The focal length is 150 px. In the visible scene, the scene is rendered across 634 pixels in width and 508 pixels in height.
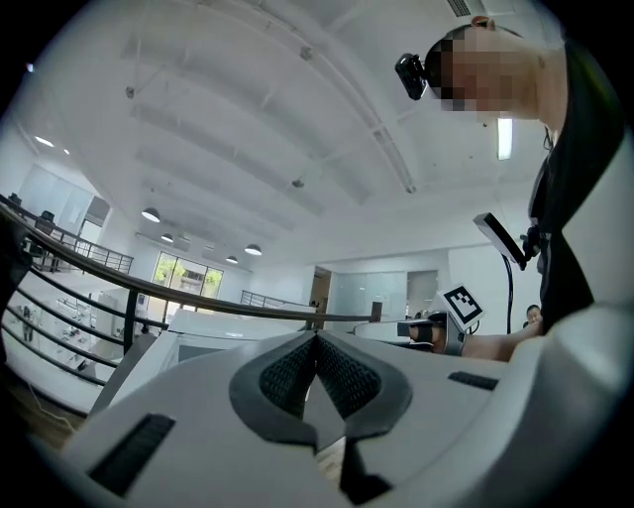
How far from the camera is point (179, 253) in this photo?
5015mm

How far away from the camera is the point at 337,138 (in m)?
2.236

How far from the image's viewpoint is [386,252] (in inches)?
115.05

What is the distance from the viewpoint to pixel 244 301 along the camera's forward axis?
6.215 metres

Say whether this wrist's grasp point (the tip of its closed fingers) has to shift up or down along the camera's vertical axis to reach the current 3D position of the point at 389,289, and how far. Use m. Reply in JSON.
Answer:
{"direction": "down", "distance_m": 1.073}

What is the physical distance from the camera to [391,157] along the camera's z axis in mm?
2135

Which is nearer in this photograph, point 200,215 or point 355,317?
point 355,317

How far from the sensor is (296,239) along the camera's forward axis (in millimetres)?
5106

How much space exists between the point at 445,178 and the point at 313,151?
2.689 metres

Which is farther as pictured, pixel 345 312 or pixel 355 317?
pixel 345 312

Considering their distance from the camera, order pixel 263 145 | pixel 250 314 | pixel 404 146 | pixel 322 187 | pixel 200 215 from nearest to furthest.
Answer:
1. pixel 250 314
2. pixel 404 146
3. pixel 263 145
4. pixel 322 187
5. pixel 200 215

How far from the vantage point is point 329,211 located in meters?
4.445

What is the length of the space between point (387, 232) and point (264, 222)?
418.1 cm

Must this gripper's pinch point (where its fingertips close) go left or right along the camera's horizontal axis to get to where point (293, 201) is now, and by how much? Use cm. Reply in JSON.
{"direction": "left", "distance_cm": 66.1}

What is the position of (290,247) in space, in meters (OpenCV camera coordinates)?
(-0.936, -0.233, 5.167)

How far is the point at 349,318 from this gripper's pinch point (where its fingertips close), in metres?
2.046

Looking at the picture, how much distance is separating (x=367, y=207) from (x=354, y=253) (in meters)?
1.220

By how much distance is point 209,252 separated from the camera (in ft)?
18.858

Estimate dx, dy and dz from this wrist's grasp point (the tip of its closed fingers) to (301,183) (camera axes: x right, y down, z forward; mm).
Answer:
(-278, -1268, 2292)

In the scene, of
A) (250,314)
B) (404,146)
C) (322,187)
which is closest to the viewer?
(250,314)

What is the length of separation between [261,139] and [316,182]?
1541 mm

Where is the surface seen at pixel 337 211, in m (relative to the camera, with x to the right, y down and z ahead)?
(0.575, -1.233, 4.231)

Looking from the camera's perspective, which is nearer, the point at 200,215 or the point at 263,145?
the point at 263,145

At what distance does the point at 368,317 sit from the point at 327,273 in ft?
11.881

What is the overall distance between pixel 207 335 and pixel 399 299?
491.0cm

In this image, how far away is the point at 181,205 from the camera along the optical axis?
418.1 cm

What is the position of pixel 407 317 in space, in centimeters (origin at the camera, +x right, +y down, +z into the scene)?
(266.3, 188.8, 384.1)
